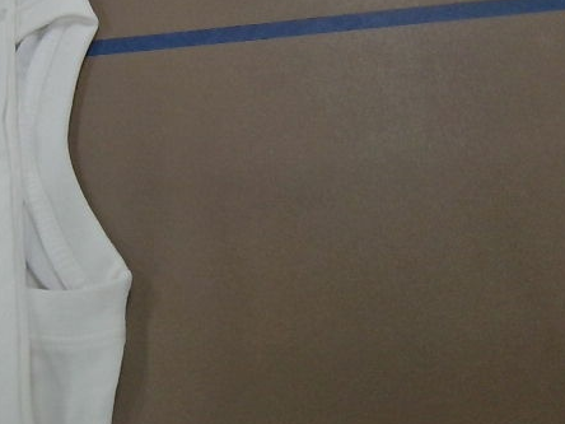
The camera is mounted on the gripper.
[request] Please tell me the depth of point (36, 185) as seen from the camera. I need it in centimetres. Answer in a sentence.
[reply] Seen from the camera, point (36, 185) lies at a depth of 27.6 centimetres.
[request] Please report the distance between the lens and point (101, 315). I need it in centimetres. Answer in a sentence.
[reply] From where the picture was taken, point (101, 315) is about 25.4 centimetres away.
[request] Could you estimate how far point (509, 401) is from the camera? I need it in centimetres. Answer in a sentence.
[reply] From the lens, point (509, 401) is about 24.1 centimetres away.
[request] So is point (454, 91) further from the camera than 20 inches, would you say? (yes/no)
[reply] no
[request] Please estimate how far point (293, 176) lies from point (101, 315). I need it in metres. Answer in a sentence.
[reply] The segment joining point (293, 176) and point (101, 315) has a length of 0.107 metres.
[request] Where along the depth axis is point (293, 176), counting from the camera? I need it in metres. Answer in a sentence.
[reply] From the lens, point (293, 176) is about 0.276 metres away.
